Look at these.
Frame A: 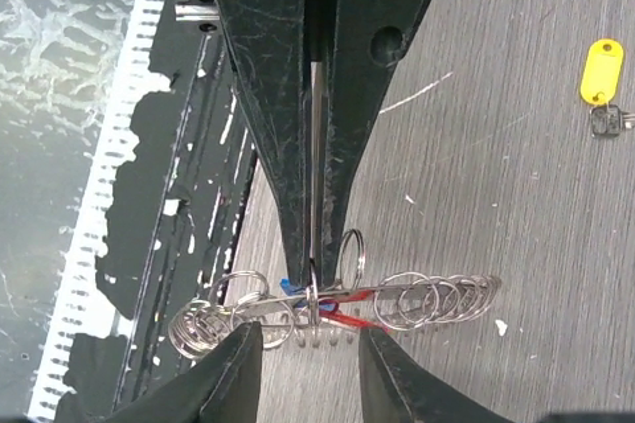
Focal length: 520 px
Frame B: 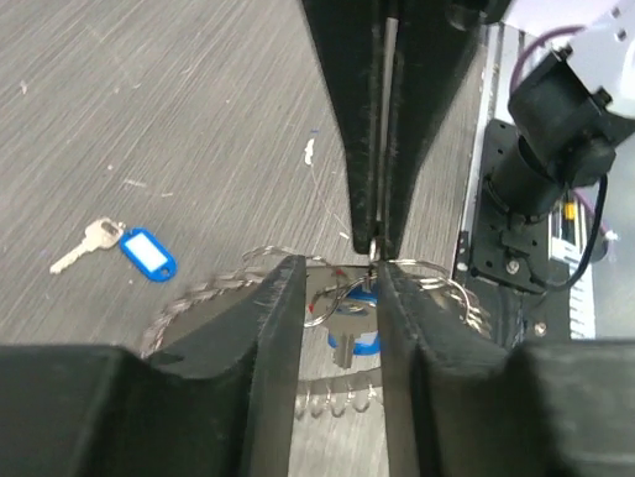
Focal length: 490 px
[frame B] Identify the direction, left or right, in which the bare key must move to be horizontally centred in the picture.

right

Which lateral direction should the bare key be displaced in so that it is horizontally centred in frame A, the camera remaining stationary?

left

